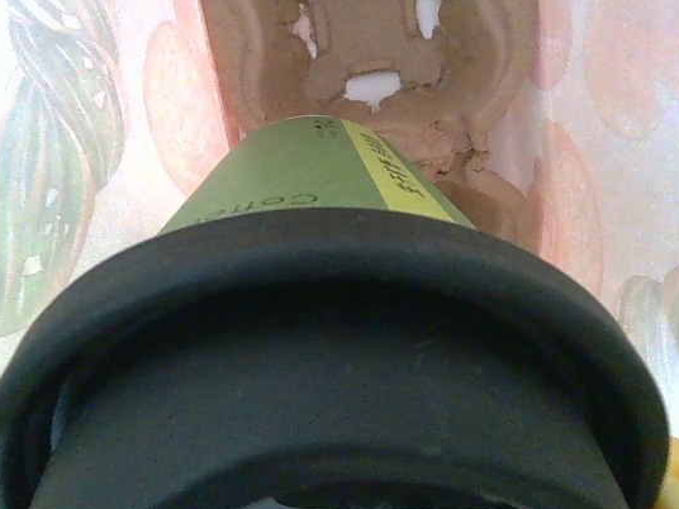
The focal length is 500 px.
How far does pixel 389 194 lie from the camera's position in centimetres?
8.4

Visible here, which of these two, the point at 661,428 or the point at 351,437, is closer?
the point at 351,437

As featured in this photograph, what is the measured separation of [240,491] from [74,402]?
0.032 m

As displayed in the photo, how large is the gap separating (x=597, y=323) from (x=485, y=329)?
1.4cm

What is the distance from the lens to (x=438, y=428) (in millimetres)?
50

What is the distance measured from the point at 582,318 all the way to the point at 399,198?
1.32 inches

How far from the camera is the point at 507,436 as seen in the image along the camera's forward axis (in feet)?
0.175

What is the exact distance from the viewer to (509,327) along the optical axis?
6.7 cm

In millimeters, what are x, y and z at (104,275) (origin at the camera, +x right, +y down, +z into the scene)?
(-29, 3, 59)

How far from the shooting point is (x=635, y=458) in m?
0.073

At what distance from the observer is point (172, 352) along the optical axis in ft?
0.190

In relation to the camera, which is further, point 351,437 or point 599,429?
point 599,429

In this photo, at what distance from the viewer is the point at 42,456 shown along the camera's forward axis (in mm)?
70

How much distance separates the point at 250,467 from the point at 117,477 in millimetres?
16

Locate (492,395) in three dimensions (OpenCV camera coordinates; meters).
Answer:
(0.017, 0.016, 0.056)

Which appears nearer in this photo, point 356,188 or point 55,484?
point 55,484

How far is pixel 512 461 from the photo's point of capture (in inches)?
2.00
